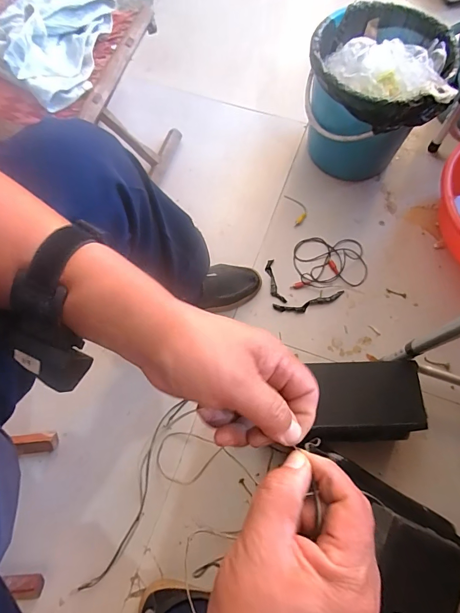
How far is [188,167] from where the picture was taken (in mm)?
923

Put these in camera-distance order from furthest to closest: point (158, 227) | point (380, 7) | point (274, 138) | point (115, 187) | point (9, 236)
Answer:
point (274, 138) → point (380, 7) → point (158, 227) → point (115, 187) → point (9, 236)

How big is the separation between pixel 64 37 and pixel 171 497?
84.1 centimetres

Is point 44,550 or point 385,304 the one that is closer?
point 44,550

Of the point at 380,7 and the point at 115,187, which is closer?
the point at 115,187

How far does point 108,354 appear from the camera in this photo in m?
0.730

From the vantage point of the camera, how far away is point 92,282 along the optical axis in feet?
0.785

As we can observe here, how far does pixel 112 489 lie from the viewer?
673mm

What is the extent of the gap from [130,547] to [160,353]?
58.3 centimetres

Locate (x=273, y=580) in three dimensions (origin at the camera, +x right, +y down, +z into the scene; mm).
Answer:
(22, 135, 174)

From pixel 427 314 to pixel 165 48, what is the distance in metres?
0.985

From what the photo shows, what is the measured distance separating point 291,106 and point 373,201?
0.451 metres

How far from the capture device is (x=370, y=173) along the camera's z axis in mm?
855

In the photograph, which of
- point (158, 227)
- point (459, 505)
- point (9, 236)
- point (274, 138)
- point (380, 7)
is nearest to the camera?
point (9, 236)

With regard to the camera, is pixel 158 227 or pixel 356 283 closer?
pixel 158 227

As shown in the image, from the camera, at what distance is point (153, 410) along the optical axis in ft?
2.370

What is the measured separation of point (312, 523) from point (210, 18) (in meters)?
1.426

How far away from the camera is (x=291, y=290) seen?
0.788 m

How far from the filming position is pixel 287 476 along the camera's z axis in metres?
0.207

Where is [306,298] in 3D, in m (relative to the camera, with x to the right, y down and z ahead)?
(0.165, -0.018, 0.778)

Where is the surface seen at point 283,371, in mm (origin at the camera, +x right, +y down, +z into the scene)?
(36, 44, 242)

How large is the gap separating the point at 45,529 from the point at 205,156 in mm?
885

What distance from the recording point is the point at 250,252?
2.702 feet
